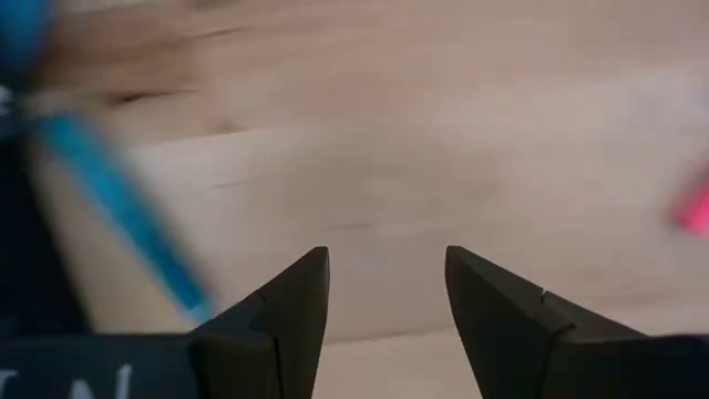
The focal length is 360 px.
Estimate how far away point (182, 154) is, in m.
0.134
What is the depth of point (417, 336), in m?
0.157
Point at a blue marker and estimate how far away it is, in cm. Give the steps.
Pixel: (64, 132)
Endpoints: (51, 116), (210, 306)
Size in pixels = √((210 − 51)² + (306 − 116)²) = 248 px
Physical size ≈ 9.2 cm
Distance = focal length × physical size ÷ size in pixels = 360 × 9.2 ÷ 248 = 13.4 cm
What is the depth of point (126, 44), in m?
0.123
